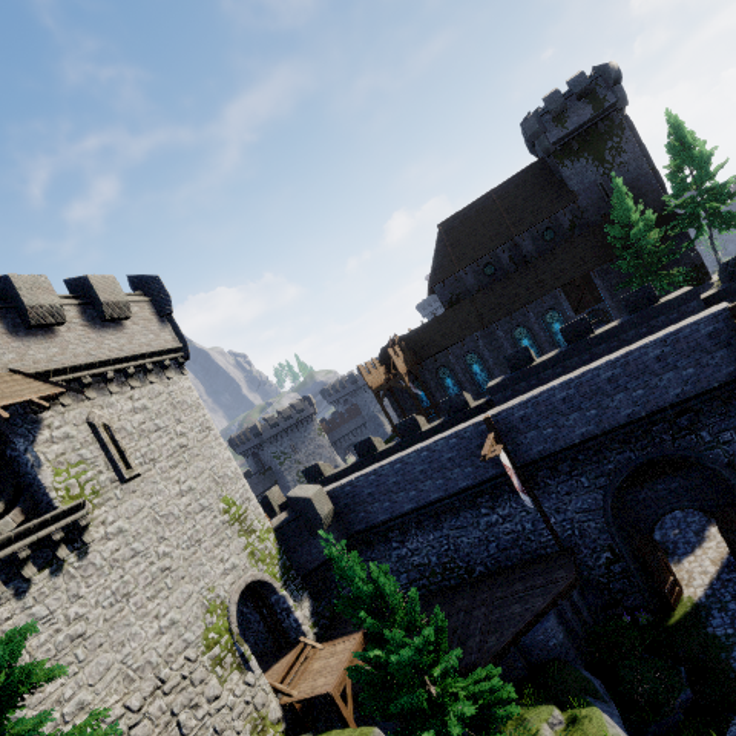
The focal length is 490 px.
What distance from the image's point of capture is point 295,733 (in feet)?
56.3

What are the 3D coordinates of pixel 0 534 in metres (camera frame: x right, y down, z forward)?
(-10.21, 4.66, 13.54)

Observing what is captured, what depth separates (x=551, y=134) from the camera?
43583 mm

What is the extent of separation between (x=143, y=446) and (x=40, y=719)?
1178 centimetres

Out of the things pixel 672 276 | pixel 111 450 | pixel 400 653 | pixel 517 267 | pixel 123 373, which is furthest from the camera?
pixel 517 267

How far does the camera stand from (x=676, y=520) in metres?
26.5

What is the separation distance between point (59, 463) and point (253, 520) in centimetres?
846

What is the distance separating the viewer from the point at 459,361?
46975 millimetres

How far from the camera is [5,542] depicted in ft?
42.0

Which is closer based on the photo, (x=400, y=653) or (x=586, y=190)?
(x=400, y=653)

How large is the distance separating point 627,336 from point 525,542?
1056 centimetres

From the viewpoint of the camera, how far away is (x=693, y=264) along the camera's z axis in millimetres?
42031

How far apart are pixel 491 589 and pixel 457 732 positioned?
10796 mm

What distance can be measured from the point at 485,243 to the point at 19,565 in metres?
43.7

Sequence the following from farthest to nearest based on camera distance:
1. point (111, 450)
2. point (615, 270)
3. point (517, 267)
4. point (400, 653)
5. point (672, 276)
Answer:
point (517, 267) > point (615, 270) > point (672, 276) > point (111, 450) > point (400, 653)

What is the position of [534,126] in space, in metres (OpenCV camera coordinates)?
(14.57, -20.96, 43.69)

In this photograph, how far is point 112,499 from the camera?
1646 centimetres

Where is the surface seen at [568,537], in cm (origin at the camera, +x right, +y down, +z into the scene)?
(901, 767, 2169)

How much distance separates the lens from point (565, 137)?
4331cm

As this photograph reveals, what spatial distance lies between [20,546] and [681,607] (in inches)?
962

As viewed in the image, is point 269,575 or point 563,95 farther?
point 563,95

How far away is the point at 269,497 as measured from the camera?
28.4 meters

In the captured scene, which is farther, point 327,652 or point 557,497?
point 557,497
